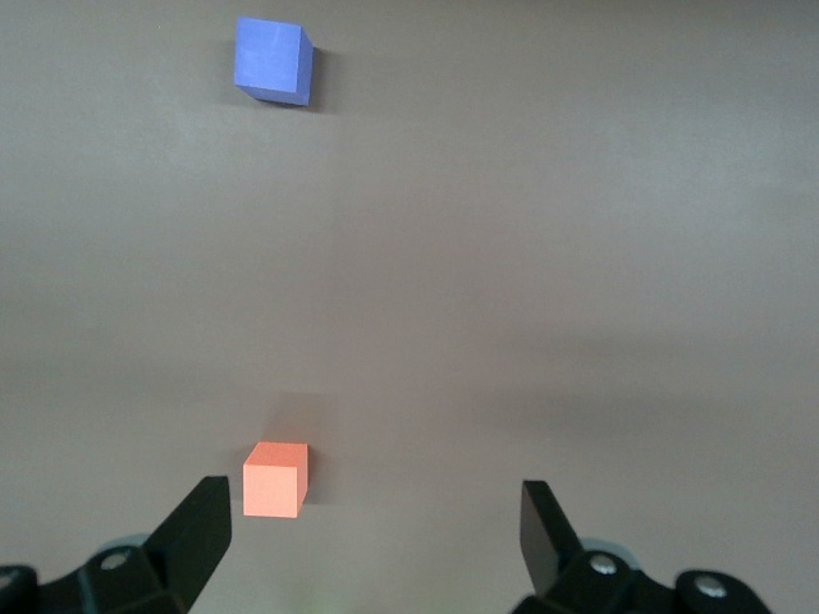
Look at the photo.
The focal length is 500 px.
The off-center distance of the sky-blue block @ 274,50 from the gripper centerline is 116 millimetres left.
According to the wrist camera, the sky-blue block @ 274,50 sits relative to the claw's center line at 266 millimetres up.
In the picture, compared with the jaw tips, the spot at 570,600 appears lower.
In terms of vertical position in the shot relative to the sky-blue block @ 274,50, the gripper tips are further down.
